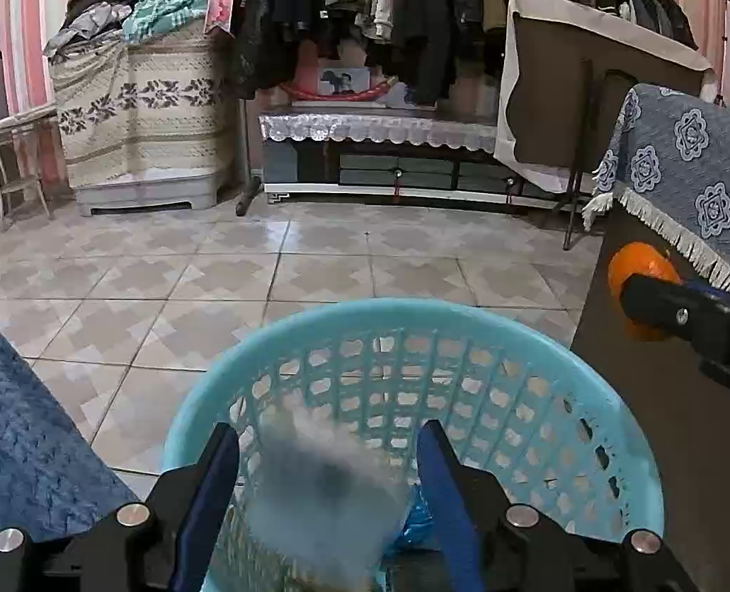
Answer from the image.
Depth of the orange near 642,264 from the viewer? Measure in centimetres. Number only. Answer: 15.5
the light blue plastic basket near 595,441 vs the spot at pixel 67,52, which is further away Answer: spot at pixel 67,52
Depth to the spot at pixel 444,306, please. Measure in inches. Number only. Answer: 11.5
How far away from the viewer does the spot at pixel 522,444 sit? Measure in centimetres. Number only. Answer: 28.6
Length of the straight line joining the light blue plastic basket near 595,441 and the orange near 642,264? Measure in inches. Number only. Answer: 4.8
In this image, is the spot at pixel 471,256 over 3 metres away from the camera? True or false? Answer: False.
